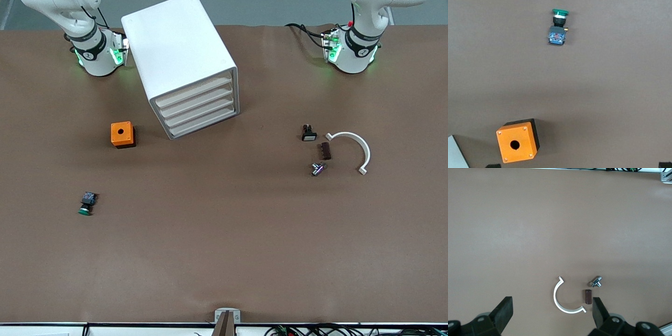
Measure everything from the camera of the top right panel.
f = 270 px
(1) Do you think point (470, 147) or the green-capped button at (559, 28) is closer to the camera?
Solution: the green-capped button at (559, 28)
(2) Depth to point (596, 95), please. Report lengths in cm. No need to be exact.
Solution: 64 centimeters
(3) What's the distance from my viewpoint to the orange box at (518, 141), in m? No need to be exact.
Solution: 0.62 meters
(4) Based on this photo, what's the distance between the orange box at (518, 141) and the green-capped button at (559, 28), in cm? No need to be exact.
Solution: 27 centimeters
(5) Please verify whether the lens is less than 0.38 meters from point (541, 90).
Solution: no
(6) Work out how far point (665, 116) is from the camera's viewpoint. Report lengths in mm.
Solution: 620 millimeters
